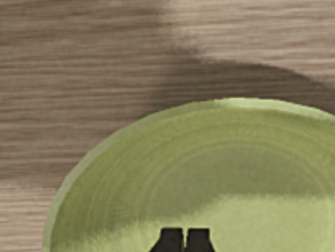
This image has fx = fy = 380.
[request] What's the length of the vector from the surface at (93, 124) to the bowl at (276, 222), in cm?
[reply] 9.3 centimetres.
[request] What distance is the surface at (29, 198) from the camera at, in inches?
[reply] 7.5 inches.
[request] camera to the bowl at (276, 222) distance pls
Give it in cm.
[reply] 17.1 centimetres.
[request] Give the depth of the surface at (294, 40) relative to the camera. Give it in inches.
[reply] 5.5 inches.
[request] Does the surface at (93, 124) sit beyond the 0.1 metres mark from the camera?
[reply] Yes.
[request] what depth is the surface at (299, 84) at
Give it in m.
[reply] 0.146 metres.
